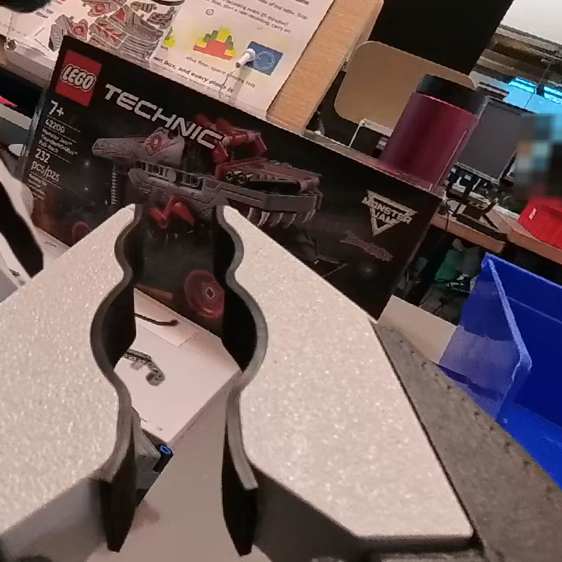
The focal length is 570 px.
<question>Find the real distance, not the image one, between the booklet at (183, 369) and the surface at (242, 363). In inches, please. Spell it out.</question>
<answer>Nine inches.</answer>
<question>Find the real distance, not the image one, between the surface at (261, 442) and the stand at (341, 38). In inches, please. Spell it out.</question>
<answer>Nineteen inches.</answer>
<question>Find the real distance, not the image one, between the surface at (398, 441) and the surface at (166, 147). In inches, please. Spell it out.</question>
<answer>Twelve inches.</answer>
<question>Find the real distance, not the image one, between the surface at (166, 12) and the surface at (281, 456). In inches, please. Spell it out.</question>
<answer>Twenty inches.</answer>
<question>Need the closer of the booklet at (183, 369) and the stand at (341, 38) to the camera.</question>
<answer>The booklet.</answer>
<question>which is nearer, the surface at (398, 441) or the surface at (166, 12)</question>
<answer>The surface at (398, 441).</answer>
